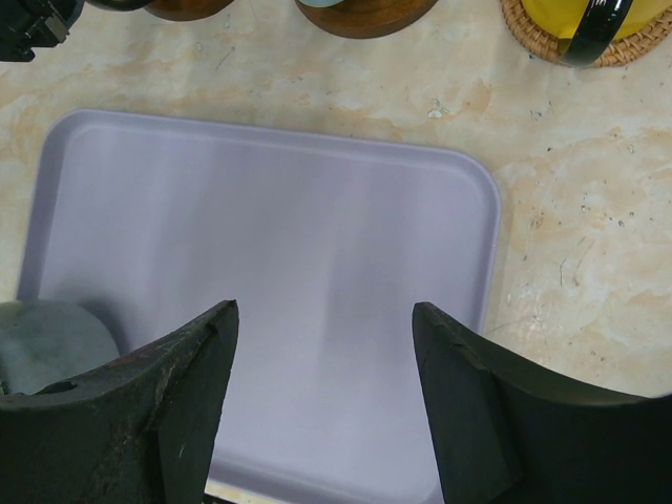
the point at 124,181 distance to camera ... 0.283 m
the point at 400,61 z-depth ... 0.253 m
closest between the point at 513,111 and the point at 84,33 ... The point at 513,111
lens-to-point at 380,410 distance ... 0.244 m
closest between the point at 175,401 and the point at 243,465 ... The point at 175,401
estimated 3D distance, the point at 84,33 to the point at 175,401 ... 0.319 m
